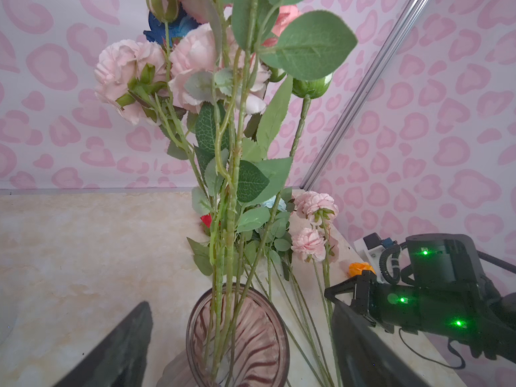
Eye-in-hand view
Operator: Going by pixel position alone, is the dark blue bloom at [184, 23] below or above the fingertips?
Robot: above
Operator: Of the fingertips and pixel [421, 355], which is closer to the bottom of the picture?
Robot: pixel [421, 355]
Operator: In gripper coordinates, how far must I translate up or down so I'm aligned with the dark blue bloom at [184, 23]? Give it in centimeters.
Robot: up: 12.4 cm
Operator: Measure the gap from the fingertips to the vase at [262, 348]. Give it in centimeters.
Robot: 16.2 cm
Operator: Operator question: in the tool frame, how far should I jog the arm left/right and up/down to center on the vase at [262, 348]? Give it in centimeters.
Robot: right: 2.4 cm, down: 14.5 cm
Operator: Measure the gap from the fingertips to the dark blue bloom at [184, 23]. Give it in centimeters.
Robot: 24.7 cm
